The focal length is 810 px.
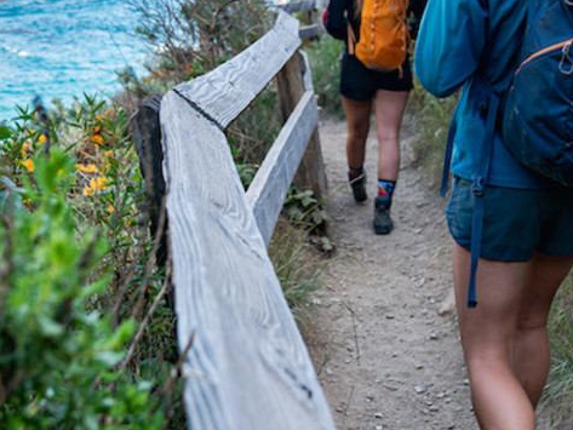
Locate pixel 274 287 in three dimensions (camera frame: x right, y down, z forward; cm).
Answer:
(-2, 14, 159)

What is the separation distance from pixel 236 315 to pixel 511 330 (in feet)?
4.59

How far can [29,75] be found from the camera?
17.5 metres

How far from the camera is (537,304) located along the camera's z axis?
261 cm

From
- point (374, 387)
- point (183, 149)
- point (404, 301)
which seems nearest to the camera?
point (183, 149)

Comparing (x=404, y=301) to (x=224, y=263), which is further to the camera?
(x=404, y=301)

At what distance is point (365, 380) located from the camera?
12.9ft

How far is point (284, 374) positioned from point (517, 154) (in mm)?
1221

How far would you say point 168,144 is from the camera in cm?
206

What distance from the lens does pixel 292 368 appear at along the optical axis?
1272 millimetres

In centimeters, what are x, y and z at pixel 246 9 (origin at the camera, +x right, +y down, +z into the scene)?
(-30, -155, 597)

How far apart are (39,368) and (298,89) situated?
4241 mm

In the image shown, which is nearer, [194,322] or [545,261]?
[194,322]

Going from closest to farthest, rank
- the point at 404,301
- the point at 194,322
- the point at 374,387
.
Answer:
1. the point at 194,322
2. the point at 374,387
3. the point at 404,301

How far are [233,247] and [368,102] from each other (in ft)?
13.3

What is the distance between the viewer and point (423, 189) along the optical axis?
20.3ft

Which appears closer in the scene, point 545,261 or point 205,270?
point 205,270

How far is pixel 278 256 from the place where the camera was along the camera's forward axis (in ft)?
13.5

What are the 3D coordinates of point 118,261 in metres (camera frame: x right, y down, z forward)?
(-0.49, 0.13, 2.40)

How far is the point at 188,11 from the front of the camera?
5934 mm

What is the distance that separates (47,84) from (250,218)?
15.3m

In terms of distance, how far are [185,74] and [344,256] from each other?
1694 mm

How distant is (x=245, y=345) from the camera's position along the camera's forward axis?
1252 millimetres
